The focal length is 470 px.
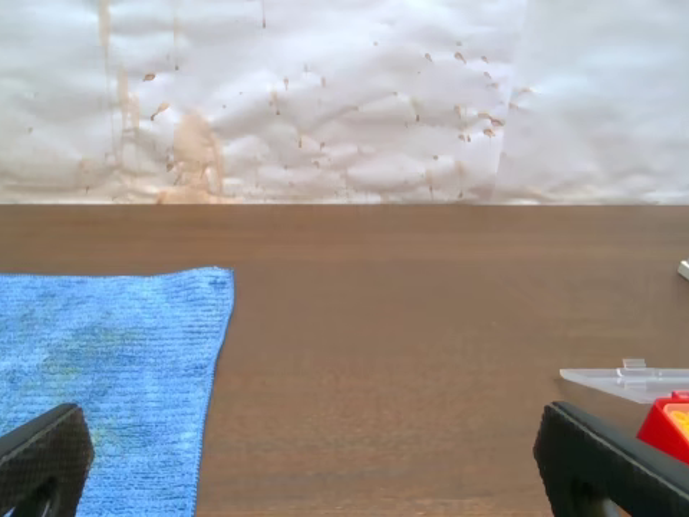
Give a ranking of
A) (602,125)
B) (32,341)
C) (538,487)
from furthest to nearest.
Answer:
(602,125) → (32,341) → (538,487)

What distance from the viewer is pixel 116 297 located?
1.329 ft

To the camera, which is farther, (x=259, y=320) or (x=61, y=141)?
(x=61, y=141)

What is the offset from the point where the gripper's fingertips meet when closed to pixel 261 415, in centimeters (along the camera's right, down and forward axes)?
(-4.7, 7.0, 21.2)

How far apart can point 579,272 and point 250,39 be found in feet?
1.44

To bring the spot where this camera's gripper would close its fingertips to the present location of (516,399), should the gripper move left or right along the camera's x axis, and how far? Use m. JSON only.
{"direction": "right", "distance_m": 0.129}

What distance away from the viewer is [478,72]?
1.875 feet

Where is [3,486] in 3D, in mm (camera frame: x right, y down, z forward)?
(-55, 37, 69)

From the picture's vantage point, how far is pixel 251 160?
0.59 meters

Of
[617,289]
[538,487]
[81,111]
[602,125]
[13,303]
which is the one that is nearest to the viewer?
[538,487]

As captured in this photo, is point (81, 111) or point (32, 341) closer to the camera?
point (32, 341)

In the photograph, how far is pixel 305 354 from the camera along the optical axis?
365 millimetres

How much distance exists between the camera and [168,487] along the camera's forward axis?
10.03 inches

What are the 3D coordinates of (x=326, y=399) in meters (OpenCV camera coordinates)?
(-0.013, 0.099, 0.326)

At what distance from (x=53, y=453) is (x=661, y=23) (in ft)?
2.35

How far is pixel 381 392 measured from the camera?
336 millimetres

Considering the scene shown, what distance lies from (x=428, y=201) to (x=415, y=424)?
1.251 ft

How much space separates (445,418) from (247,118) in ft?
1.38

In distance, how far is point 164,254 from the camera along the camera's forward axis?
0.49 metres

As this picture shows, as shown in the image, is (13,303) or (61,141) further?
(61,141)

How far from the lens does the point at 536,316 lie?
1.409ft

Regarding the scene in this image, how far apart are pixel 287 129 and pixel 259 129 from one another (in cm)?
3.6

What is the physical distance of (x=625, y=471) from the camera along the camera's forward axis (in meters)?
0.07

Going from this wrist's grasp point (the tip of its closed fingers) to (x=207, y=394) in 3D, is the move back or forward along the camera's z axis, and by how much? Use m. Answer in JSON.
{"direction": "forward", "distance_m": 0.221}

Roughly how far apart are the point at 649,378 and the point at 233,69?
0.51 metres

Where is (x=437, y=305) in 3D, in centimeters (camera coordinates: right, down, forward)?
(8.3, 4.3, 43.6)

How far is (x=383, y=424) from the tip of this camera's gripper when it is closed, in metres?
0.23
